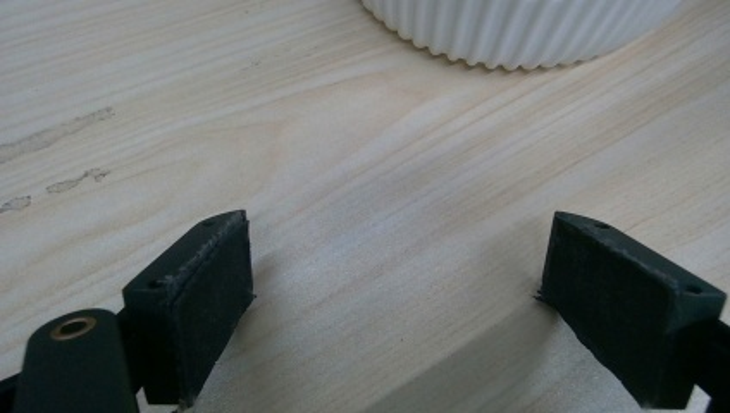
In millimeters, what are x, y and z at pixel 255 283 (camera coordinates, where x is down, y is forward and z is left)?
(23, 110, 32)

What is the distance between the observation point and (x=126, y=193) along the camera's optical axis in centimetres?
12.6

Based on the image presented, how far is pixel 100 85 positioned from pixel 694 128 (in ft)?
0.757

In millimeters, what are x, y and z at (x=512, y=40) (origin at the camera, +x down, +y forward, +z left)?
(-59, 132, -53)

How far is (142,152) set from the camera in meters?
0.134

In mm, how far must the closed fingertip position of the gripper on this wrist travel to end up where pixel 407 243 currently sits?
7

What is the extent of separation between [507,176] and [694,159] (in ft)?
0.219

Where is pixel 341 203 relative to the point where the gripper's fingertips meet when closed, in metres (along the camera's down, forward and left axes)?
(-0.007, 0.011, 0.018)

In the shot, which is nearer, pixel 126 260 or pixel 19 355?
pixel 19 355

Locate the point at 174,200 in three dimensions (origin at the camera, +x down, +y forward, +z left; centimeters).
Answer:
(-0.2, 12.5, 6.3)

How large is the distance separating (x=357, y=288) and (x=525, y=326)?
0.048 metres

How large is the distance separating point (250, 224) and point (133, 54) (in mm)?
104

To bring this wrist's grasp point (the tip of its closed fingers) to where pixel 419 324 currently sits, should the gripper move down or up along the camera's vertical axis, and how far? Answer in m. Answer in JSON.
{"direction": "down", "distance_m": 0.026}

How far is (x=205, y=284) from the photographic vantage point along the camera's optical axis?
6.8cm

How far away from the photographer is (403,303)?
0.107 metres

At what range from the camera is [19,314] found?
10.8 centimetres

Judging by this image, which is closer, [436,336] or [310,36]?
[436,336]

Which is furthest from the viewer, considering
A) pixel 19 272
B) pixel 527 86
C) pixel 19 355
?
pixel 527 86

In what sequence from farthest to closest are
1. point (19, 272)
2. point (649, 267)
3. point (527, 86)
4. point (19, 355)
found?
point (527, 86) → point (19, 272) → point (19, 355) → point (649, 267)

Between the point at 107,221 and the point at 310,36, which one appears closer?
the point at 107,221

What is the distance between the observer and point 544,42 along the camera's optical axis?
0.132m

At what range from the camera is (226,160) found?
0.434 ft

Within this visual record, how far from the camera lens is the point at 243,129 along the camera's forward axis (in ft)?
0.456

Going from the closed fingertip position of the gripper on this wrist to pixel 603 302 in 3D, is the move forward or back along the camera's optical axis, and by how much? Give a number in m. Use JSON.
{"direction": "back", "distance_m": 0.042}

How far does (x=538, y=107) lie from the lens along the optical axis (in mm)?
143

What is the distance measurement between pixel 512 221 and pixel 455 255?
0.023m

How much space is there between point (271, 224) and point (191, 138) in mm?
49
